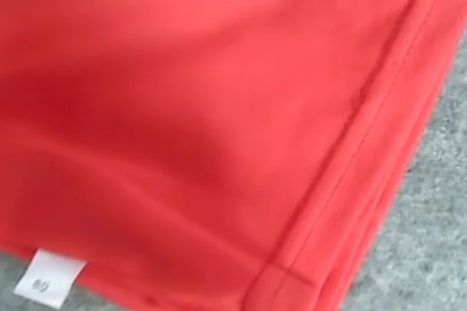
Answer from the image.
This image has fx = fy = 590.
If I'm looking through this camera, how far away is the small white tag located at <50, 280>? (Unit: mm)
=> 188 millimetres
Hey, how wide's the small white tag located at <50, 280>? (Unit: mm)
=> 15 millimetres
